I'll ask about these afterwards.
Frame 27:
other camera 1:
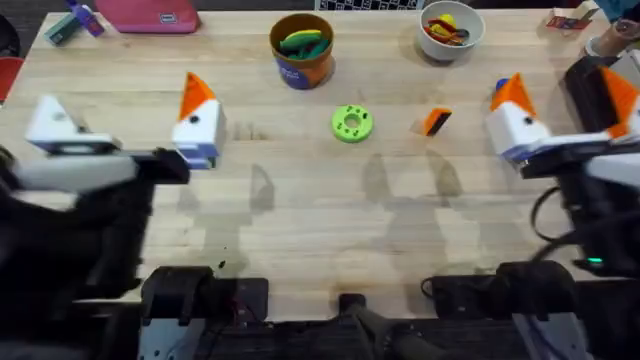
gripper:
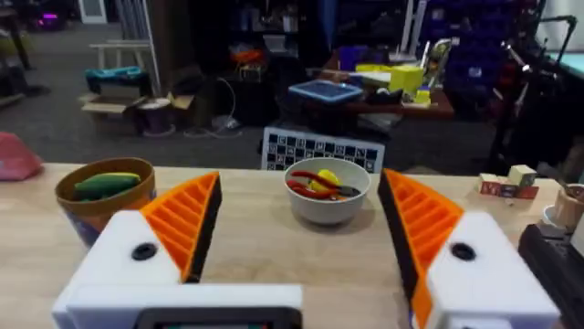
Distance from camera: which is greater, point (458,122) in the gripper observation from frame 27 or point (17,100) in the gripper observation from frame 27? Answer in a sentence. It would be point (17,100) in the gripper observation from frame 27.
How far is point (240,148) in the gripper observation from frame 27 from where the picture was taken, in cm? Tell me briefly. Around 298 cm.
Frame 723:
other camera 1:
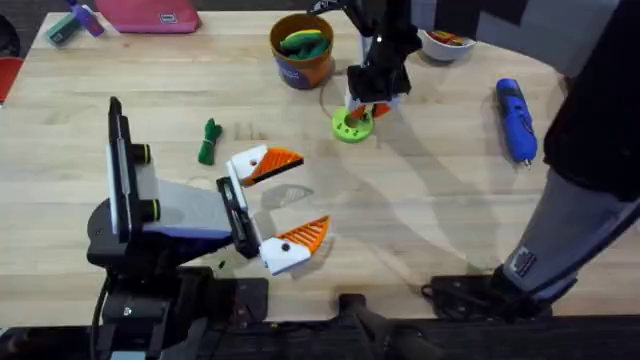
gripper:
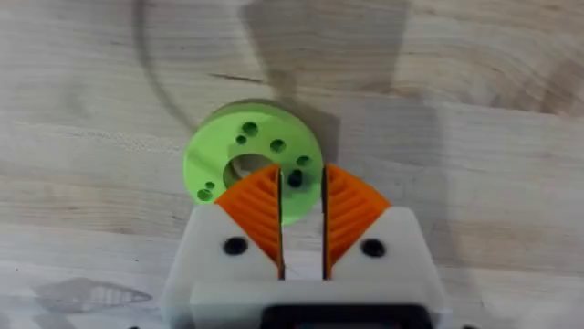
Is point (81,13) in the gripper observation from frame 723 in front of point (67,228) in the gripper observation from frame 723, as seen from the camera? Yes
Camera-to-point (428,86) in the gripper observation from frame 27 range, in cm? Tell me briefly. About 160 cm from the camera.
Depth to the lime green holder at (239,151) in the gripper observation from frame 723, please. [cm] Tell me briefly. About 20 cm from the camera.
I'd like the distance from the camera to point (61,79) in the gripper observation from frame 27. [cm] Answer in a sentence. It's roughly 512 cm from the lens.
